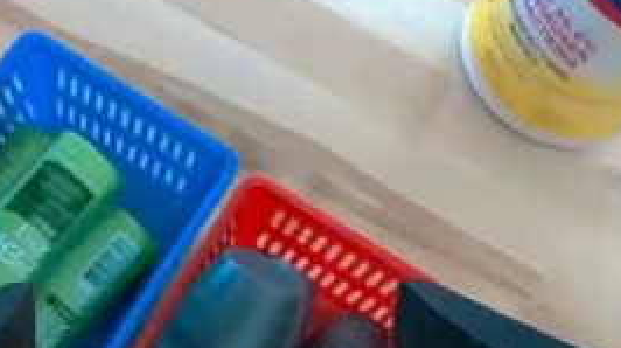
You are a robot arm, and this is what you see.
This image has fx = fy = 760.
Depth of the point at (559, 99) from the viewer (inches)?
15.2 in
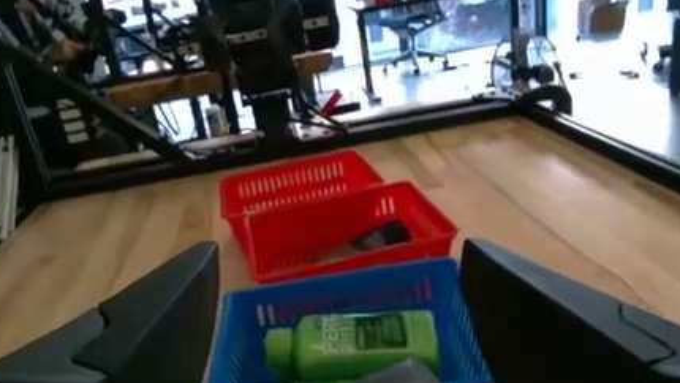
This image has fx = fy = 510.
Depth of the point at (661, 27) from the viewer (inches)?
144.7 in
